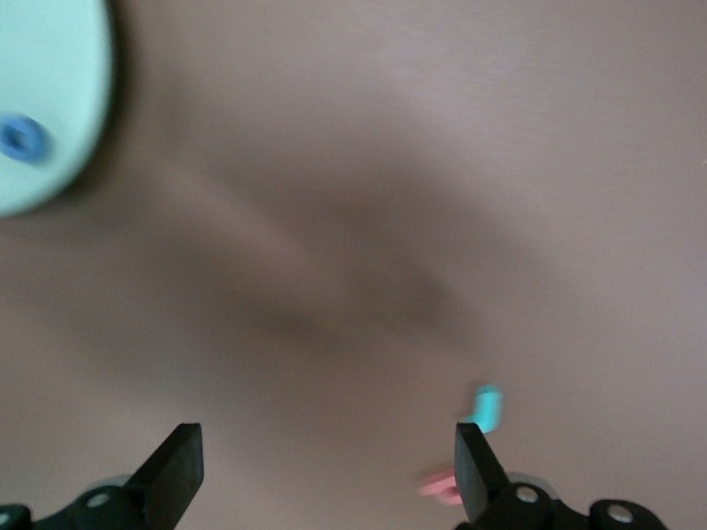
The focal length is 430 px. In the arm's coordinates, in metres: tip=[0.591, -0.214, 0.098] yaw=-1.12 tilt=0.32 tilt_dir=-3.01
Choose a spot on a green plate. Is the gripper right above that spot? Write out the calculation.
Green plate: at (50, 98)
Going straight down, the gripper lands at: (357, 306)
Error right in the image ≈ -0.164 m
Error up in the image ≈ 0.120 m
Image right, in the arm's axes = (cos(yaw), sin(yaw)) = (cos(-1.12), sin(-1.12)) = (0.436, -0.900)
Image up, in the arm's axes = (-sin(yaw), cos(yaw)) = (0.900, 0.436)
Move = error right × image right + error up × image up = -0.164 × (0.436, -0.900) + 0.120 × (0.900, 0.436) = (0.036, 0.200) m
Target = tip + move = (0.591, -0.214) + (0.036, 0.200) = (0.627, -0.014) m
Length of the move = √(0.036² + 0.200²) = 0.203 m
Lined up (within 0.02 m)? 0.203 ≥ 0.02, so no
